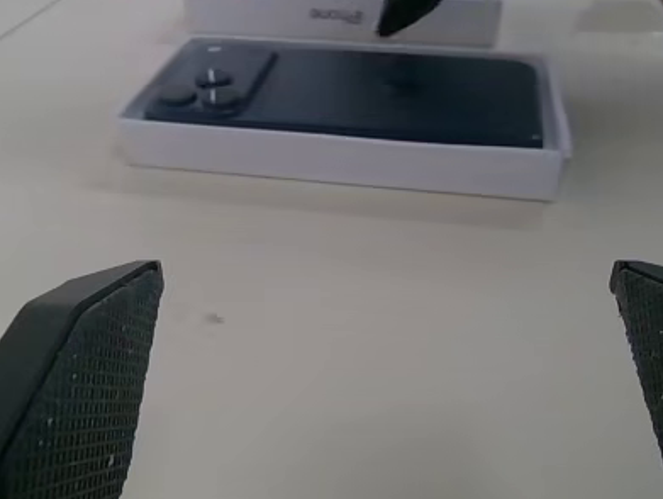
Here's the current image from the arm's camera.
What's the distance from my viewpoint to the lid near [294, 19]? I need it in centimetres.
approximately 36.1 cm
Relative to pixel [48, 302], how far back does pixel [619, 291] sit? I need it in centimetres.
approximately 2.7 cm
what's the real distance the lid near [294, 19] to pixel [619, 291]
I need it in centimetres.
approximately 29.7 cm
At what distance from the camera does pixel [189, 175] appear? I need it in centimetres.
approximately 26.0 cm
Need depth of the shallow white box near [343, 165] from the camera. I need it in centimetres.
approximately 24.8 cm
